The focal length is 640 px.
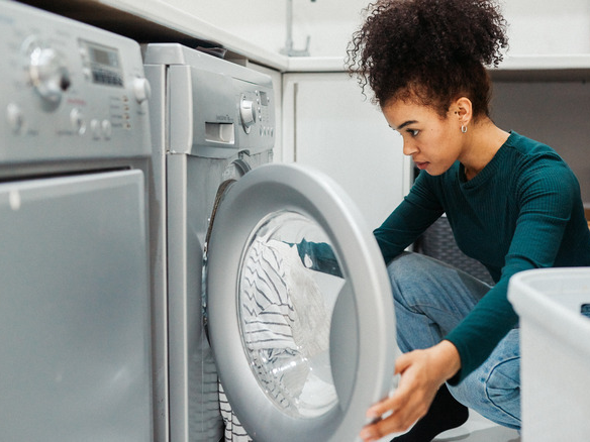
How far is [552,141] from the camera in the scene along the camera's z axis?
8.70ft

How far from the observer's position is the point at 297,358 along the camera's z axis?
114 centimetres

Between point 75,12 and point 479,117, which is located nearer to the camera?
point 75,12

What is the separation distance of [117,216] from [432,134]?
0.62 metres

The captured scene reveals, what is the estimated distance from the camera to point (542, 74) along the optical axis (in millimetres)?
2223

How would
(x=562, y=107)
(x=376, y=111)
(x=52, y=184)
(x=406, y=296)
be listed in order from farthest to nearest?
(x=562, y=107), (x=376, y=111), (x=406, y=296), (x=52, y=184)

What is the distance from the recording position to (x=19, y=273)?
65cm

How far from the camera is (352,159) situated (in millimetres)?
2044

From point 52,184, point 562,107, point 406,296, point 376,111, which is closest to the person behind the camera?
point 52,184

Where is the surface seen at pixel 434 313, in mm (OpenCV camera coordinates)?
(299, 197, 1347)

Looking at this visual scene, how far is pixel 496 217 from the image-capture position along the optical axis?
124cm

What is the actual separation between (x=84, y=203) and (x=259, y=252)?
17.1 inches

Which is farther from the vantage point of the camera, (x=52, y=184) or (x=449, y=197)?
(x=449, y=197)

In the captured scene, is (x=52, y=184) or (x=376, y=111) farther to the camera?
(x=376, y=111)

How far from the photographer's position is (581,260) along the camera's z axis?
4.02ft

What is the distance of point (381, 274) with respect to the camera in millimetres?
786

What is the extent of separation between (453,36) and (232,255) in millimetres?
564

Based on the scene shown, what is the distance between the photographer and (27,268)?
2.18 feet

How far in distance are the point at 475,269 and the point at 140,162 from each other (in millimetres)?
1572

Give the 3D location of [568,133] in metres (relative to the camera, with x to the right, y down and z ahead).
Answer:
(1.15, -0.37, 2.64)

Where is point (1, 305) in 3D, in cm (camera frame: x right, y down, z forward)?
(-28, 8, 63)

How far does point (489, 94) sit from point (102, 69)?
0.79m

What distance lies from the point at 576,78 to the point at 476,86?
1.45 meters
